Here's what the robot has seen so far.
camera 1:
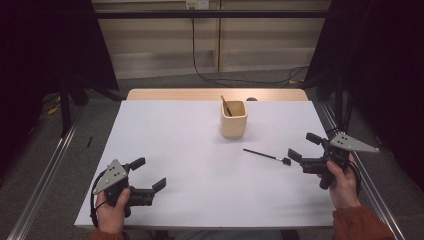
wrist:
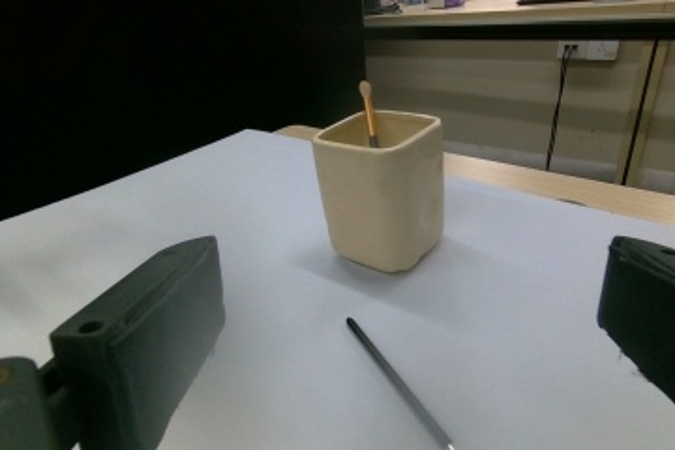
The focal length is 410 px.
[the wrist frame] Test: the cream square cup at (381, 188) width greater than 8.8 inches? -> no
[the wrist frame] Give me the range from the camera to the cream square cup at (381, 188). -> 11.2 inches
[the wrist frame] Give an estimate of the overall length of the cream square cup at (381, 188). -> 5.4 inches
